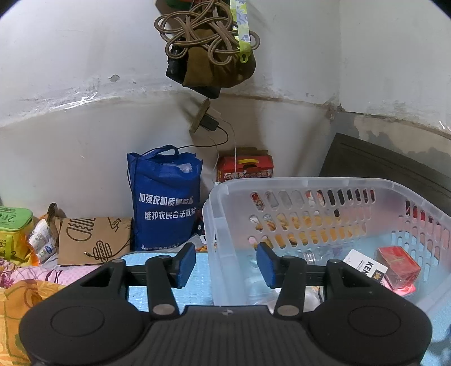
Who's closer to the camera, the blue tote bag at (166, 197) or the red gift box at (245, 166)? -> the blue tote bag
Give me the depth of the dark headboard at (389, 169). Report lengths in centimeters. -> 78.6 centimeters
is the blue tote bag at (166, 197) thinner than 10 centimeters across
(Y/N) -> N
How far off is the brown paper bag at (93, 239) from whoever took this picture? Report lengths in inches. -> 26.0 inches
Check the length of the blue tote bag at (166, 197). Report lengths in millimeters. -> 372 millimeters
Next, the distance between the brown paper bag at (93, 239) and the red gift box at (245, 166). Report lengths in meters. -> 0.686 meters
